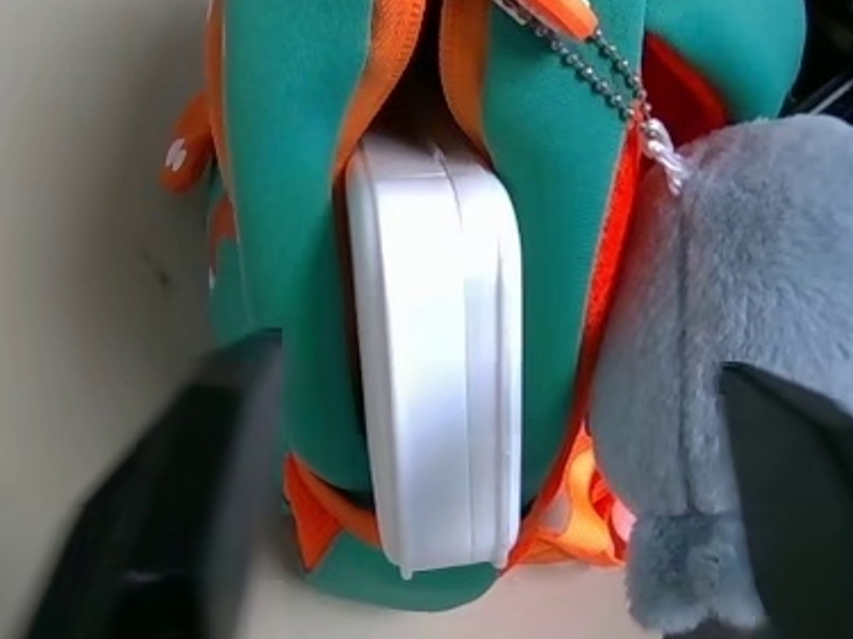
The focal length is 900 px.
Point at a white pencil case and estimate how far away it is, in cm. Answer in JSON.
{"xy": [442, 346], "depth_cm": 17.3}
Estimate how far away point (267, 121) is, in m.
0.160
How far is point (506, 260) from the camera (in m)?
0.170
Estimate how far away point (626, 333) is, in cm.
18.6
